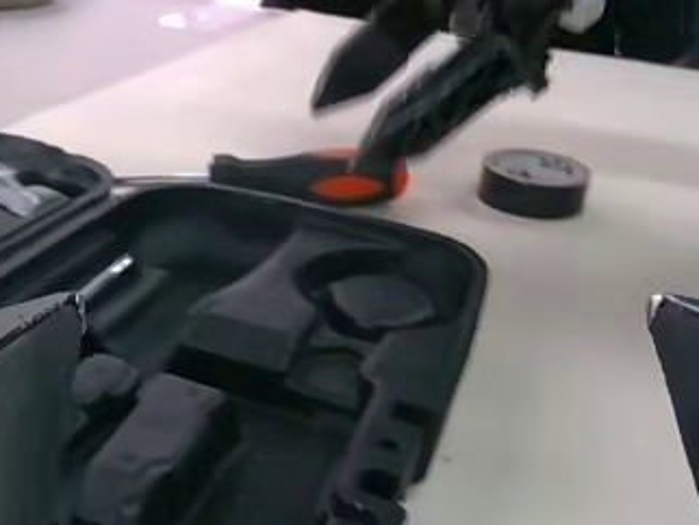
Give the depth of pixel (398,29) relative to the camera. 40.1 centimetres.
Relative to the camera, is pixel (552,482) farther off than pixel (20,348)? Yes.
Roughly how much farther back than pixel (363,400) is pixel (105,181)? 9.5 centimetres.
